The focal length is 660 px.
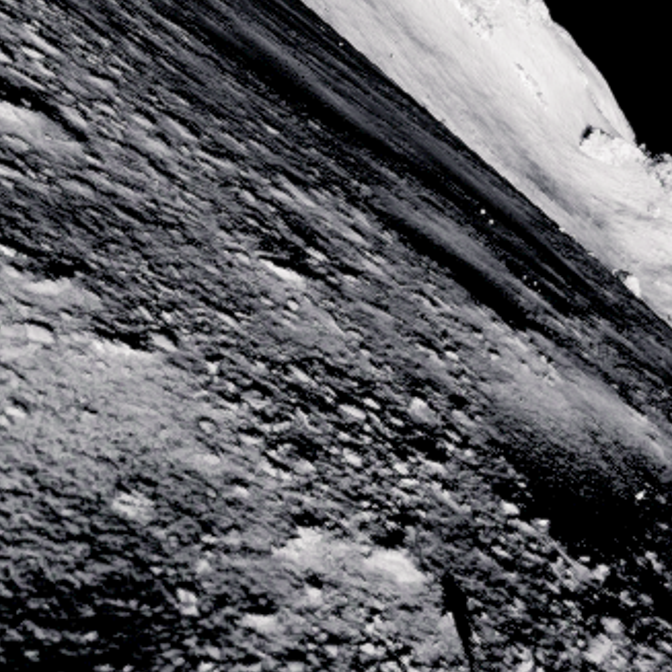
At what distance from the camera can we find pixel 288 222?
169 centimetres

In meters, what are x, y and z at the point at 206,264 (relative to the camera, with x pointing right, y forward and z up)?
(-0.23, 1.32, 0.12)

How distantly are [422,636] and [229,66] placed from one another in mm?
2193

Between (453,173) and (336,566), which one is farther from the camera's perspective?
(453,173)

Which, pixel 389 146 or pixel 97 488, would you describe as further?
pixel 389 146

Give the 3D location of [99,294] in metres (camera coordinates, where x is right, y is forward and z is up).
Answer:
(-0.35, 1.07, 0.05)

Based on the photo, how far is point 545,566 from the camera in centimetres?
118

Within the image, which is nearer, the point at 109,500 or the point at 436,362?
the point at 109,500

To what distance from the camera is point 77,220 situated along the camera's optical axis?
1.19 meters

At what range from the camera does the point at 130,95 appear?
5.57 ft

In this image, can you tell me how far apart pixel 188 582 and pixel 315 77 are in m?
3.37

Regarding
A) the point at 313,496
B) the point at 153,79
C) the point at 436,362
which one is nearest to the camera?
the point at 313,496

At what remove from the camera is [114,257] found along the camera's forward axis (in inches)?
45.8

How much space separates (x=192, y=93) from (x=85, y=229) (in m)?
0.94

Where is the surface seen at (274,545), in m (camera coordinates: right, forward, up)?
(-0.08, 0.86, -0.28)

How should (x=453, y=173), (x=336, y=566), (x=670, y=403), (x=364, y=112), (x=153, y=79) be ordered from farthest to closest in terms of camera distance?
(x=453, y=173) > (x=364, y=112) > (x=670, y=403) > (x=153, y=79) > (x=336, y=566)

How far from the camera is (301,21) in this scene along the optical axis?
5.87 meters

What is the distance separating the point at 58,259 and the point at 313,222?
2.66ft

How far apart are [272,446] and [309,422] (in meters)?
0.12

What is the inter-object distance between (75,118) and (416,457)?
936 mm

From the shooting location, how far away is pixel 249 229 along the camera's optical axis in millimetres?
1539

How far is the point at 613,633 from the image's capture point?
113 centimetres

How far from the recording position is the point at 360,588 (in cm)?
88
